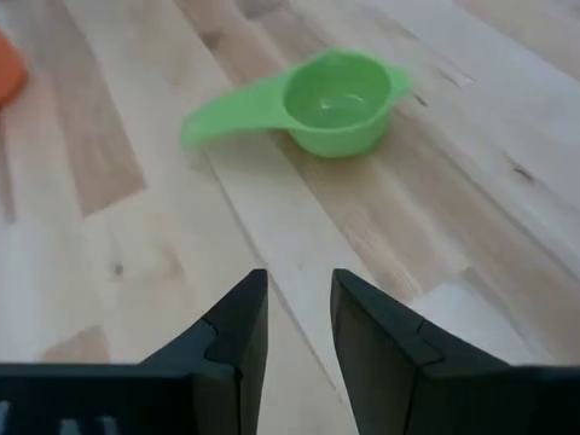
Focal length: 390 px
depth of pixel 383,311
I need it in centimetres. 7.9 centimetres or so.
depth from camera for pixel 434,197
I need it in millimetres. Approximately 220 millimetres.
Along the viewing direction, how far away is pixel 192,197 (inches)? 9.5 inches or so.
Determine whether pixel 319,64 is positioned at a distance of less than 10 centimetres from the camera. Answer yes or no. No.
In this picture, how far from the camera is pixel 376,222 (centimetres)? Estimated at 21.6 centimetres.
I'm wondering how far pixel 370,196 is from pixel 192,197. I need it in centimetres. I get 10.8 centimetres.
